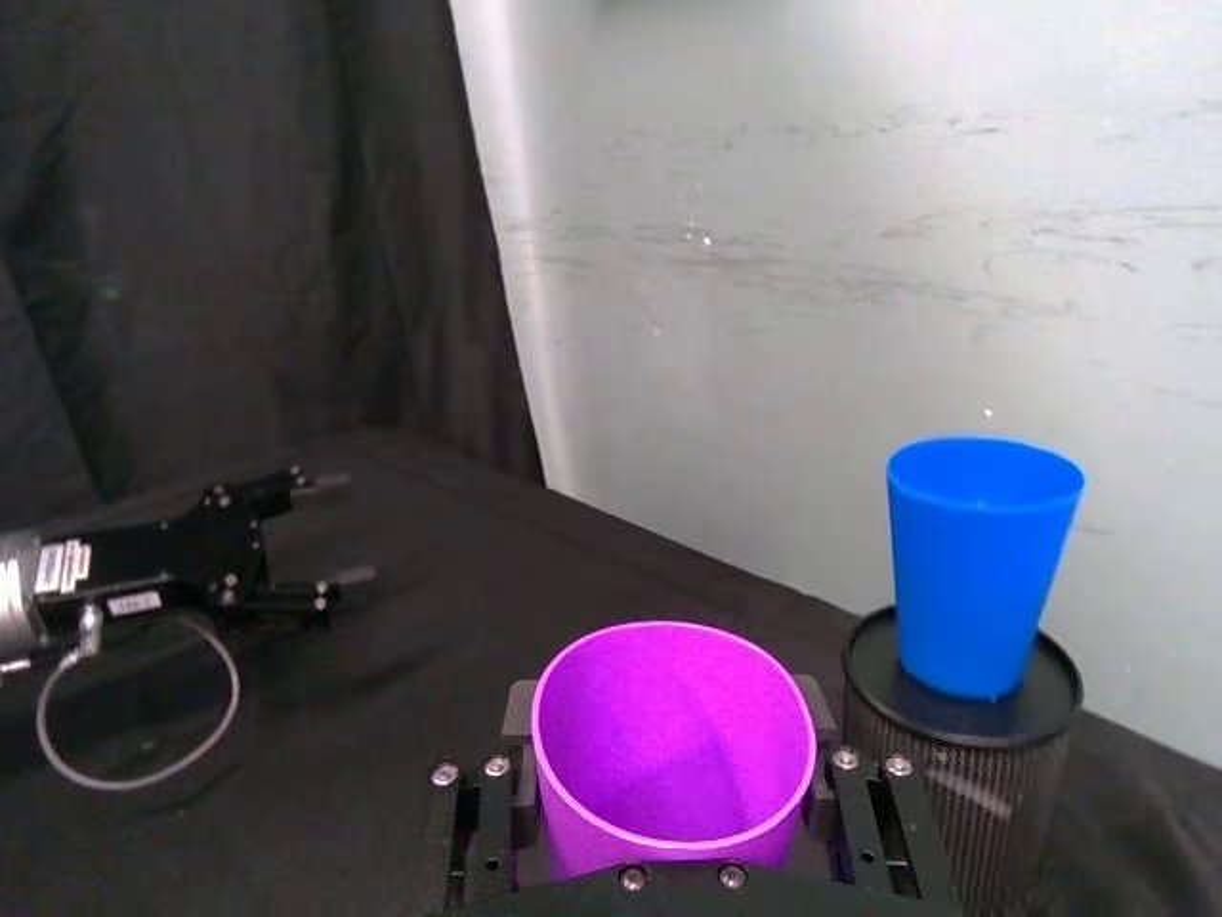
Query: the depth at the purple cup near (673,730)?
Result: about 16.8 centimeters
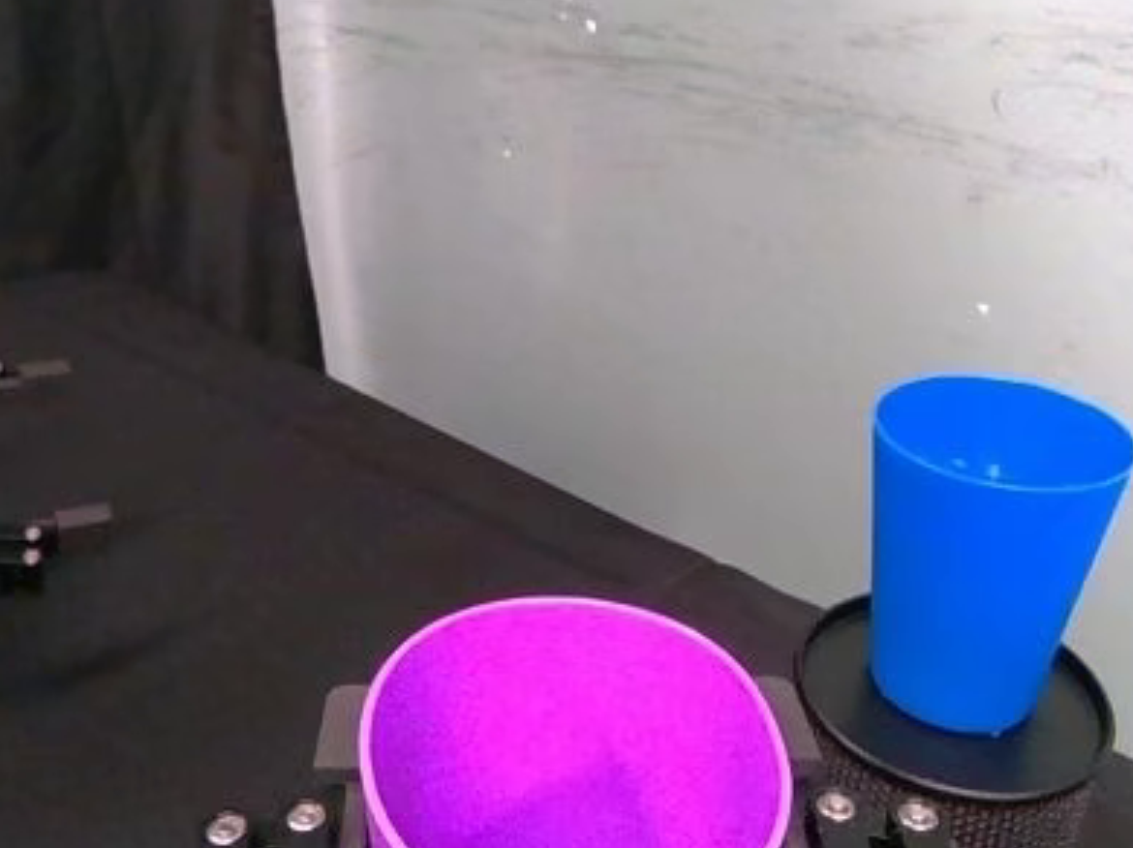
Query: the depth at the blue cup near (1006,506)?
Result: about 26.6 centimeters
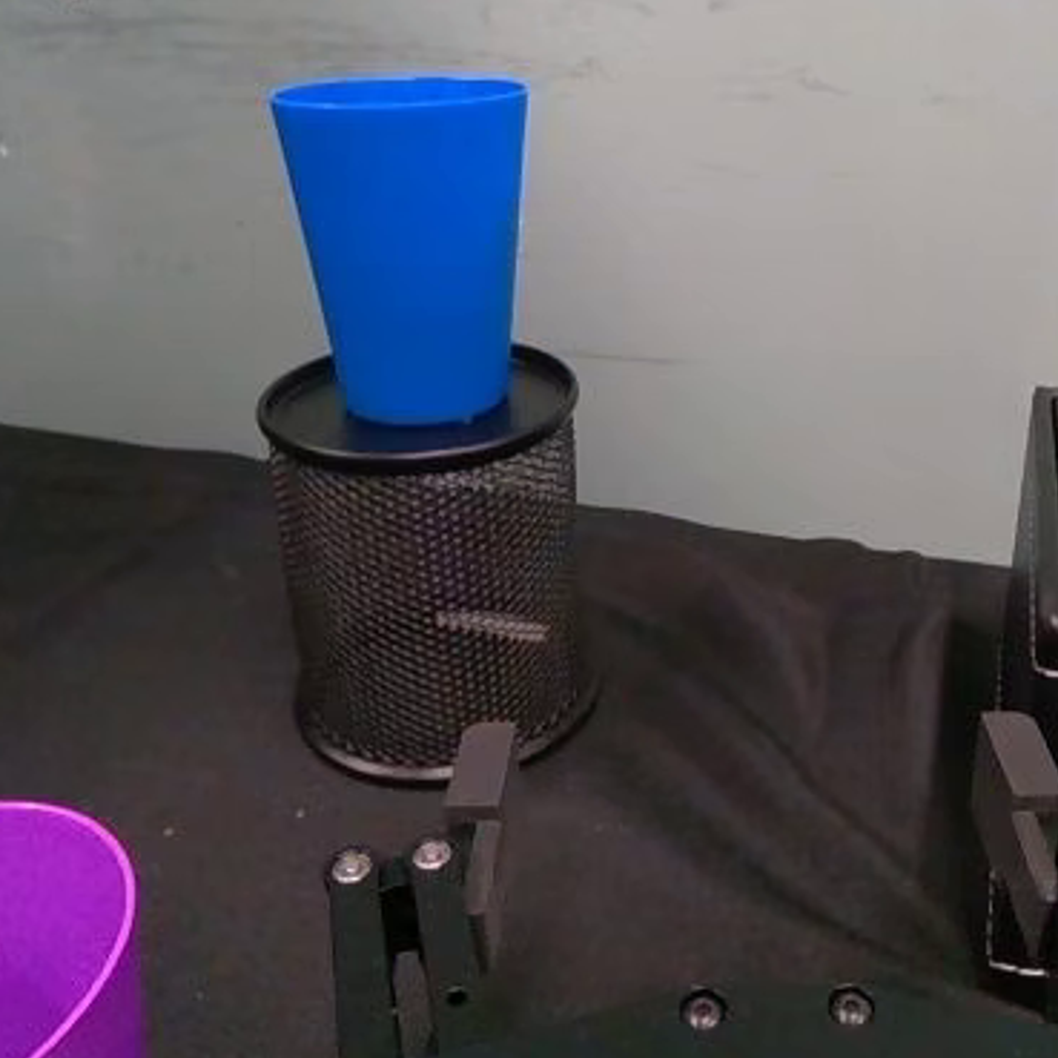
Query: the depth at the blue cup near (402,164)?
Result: about 25.6 centimeters
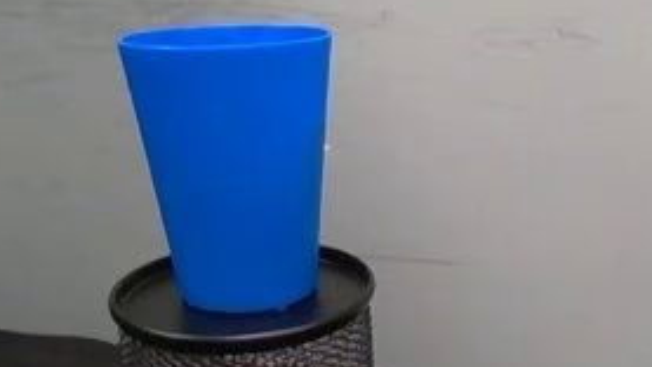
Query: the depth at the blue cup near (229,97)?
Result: about 25.3 centimeters
